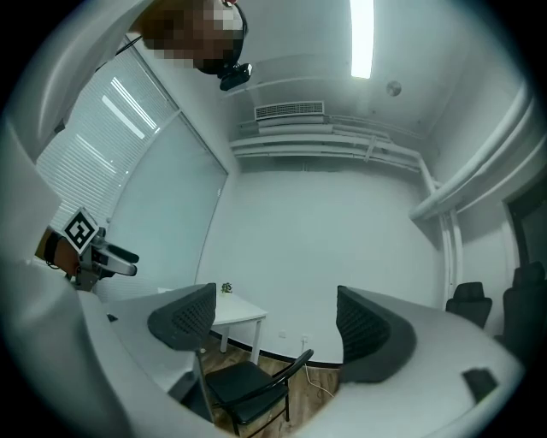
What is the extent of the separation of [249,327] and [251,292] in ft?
1.471

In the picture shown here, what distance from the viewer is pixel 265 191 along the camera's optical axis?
6.611ft

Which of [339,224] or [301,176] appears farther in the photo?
[301,176]

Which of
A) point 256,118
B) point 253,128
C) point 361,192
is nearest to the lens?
point 256,118

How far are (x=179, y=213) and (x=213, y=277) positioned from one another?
1.013 m

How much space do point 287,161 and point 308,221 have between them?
3.981ft

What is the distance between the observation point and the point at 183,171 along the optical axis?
1161 millimetres

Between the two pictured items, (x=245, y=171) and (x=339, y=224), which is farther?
(x=245, y=171)

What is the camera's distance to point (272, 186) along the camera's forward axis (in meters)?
2.025

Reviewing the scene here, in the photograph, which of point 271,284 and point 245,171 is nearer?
point 271,284

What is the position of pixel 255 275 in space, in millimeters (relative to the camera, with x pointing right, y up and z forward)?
(-235, -670, 1572)

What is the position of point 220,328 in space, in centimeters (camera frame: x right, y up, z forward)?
(-71.0, -142.4, 137.9)

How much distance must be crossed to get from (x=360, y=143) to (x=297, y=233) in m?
1.496

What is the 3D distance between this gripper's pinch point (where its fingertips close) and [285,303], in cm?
156.2

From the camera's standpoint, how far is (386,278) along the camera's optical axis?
120.3 cm

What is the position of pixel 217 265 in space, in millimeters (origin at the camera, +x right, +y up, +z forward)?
(-808, -607, 1726)

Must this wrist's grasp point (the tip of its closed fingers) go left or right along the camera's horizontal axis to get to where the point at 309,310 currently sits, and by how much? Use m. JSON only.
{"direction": "right", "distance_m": 0.427}

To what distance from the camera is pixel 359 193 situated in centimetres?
166.8

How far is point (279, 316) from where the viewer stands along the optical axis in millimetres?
1331

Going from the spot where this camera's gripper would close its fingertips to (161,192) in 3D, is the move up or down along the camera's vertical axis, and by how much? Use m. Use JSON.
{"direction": "up", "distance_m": 0.340}

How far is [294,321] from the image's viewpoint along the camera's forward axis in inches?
50.48

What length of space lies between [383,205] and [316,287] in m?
1.486

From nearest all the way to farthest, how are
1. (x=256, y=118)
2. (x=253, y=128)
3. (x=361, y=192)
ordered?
(x=256, y=118) → (x=361, y=192) → (x=253, y=128)

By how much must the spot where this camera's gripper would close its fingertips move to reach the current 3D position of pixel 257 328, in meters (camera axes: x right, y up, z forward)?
(-0.133, -0.873, 0.845)

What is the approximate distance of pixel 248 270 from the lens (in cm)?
161.4

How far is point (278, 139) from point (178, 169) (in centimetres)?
133.7

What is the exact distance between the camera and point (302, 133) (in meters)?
1.523
